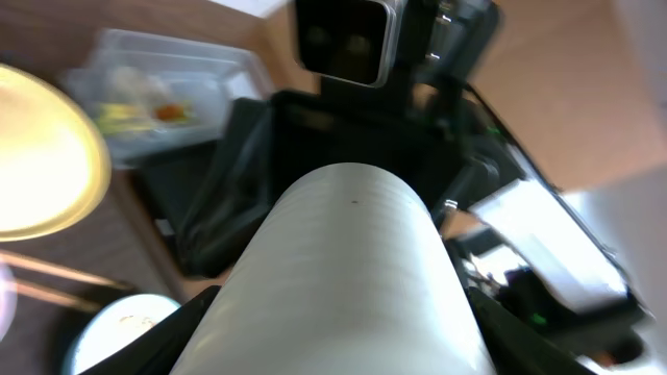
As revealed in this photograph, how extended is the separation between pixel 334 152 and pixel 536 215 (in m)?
0.200

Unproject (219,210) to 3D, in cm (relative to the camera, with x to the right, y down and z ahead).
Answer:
(-4.9, 1.0, 14.1)

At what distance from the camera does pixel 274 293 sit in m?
0.063

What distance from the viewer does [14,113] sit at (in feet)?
1.158

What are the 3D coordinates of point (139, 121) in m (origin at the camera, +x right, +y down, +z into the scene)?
(-0.267, -0.091, 0.456)

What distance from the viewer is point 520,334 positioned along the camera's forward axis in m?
0.067

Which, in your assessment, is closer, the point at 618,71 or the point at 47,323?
the point at 47,323

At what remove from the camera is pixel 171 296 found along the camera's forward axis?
0.427 metres

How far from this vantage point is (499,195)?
0.876 ft

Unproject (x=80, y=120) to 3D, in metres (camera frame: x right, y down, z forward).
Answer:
(-0.298, -0.079, 0.391)

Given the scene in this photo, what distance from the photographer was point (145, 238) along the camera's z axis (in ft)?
1.403

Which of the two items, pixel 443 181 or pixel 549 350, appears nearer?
pixel 549 350

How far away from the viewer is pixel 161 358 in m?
0.062

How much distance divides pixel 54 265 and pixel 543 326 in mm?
498

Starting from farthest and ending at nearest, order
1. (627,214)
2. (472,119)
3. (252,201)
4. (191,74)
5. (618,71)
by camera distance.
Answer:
1. (627,214)
2. (618,71)
3. (191,74)
4. (472,119)
5. (252,201)

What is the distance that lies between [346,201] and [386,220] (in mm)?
13

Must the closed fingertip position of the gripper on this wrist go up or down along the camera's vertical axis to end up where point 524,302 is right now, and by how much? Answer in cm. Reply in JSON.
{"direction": "down", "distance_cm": 8.9}

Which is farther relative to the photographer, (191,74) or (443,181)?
(191,74)

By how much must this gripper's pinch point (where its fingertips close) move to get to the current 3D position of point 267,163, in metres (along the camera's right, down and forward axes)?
(-0.035, -0.047, 0.085)

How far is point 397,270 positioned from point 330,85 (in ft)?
0.428

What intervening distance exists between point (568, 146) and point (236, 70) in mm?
811

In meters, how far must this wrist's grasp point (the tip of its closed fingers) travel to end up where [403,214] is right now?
0.033

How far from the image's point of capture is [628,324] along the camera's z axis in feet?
1.012

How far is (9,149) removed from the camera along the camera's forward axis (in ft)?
1.110

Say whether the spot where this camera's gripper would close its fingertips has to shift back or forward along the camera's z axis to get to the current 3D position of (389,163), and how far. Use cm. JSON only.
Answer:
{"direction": "forward", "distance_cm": 7.2}

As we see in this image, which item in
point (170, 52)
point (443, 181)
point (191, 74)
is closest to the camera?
point (443, 181)

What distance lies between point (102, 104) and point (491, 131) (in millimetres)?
448
